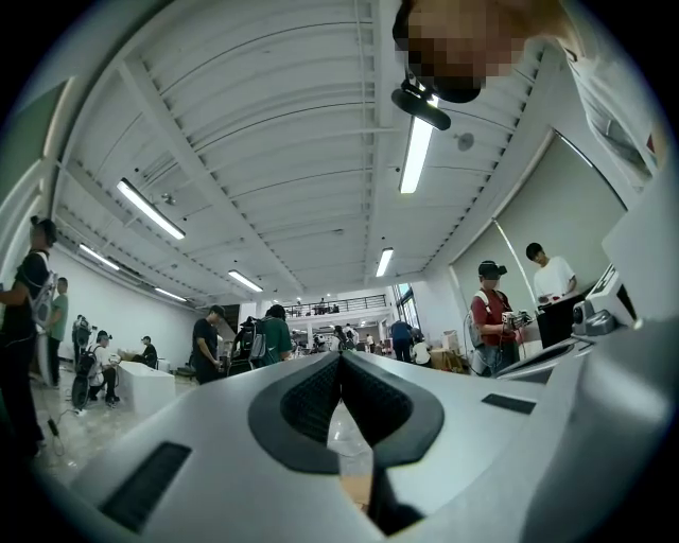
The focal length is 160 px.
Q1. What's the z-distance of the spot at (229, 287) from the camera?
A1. 4.29 m

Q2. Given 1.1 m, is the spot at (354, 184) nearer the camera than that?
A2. no

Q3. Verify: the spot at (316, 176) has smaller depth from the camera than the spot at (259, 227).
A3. yes

